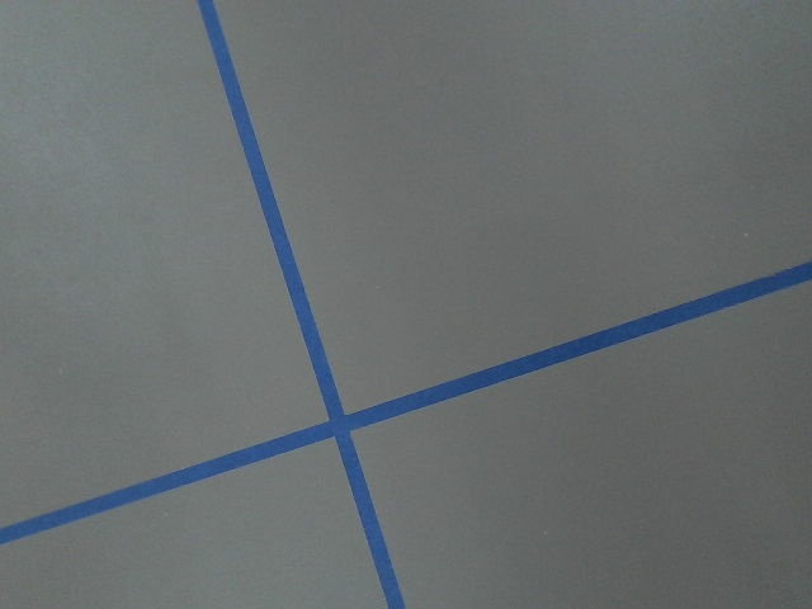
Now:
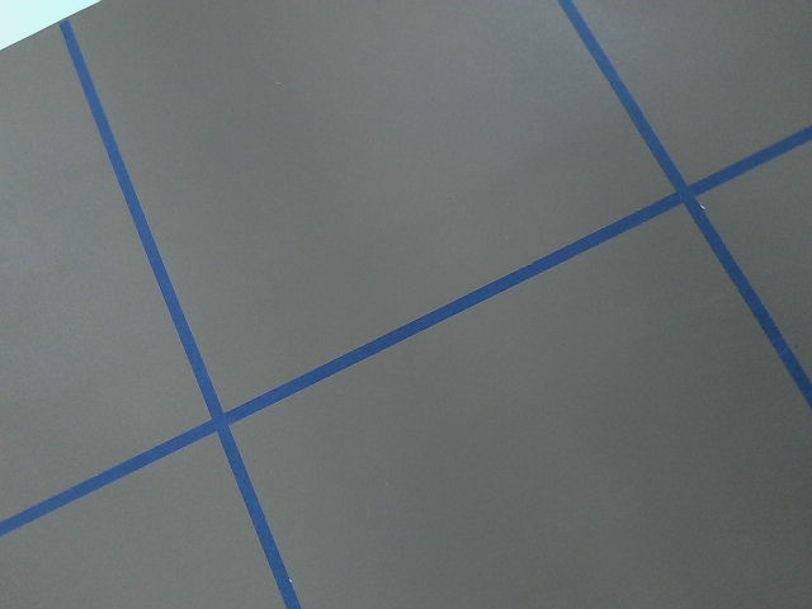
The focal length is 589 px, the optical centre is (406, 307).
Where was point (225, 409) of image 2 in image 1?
[347, 412]
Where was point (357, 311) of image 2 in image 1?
[525, 310]
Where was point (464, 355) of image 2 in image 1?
[661, 385]
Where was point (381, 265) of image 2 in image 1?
[563, 254]
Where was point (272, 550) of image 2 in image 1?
[391, 586]
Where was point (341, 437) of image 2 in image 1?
[490, 465]
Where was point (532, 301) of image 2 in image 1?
[760, 326]
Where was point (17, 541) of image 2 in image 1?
[88, 531]
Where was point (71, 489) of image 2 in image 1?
[154, 480]
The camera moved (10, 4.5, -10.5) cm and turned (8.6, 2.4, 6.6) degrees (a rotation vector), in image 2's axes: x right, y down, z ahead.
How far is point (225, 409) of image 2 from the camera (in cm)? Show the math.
Match in image 1: (347, 412)
Lens distortion: small
Corrected for the turn = (347, 412) rotated by (-8.6, -2.4, -6.6) degrees = (337, 515)
Shift in x = 337 - 225 = 112 px
Pixels from centre = 337 - 406 = -69 px
Depth = (focal length · move right - pixels from centre · move ahead) / shift = (589 · 10 - (-69) · (-10.5)) / 112 = (5890 - 724.5) / 112 = 5165.5 / 112 = 46.1 cm
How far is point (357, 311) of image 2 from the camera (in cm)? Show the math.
Match in image 1: (525, 310)
Lens distortion: small
Corrected for the turn = (525, 310) rotated by (-8.6, -2.4, -6.6) degrees = (505, 386)
Shift in x = 505 - 357 = 148 px
Pixels from centre = 505 - 406 = 99 px
Depth = (focal length · move right - pixels from centre · move ahead) / shift = (589 · 10 - 99 · (-10.5)) / 148 = (5890 - (-1039.5)) / 148 = 6929.5 / 148 = 46.8 cm
